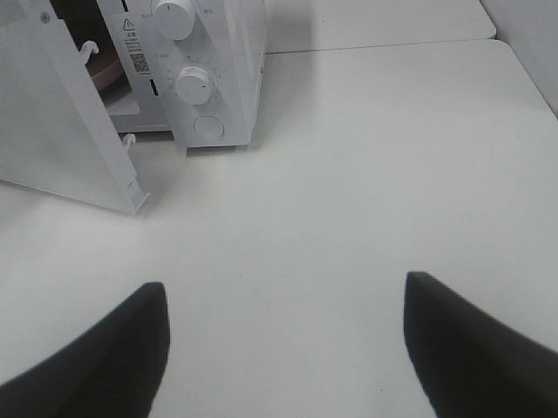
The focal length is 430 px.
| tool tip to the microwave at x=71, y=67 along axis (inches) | 10 |
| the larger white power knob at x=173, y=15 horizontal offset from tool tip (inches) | left 4 |
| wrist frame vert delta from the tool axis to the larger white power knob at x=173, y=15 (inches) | up 3 |
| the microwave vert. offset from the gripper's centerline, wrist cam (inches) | up 2 |
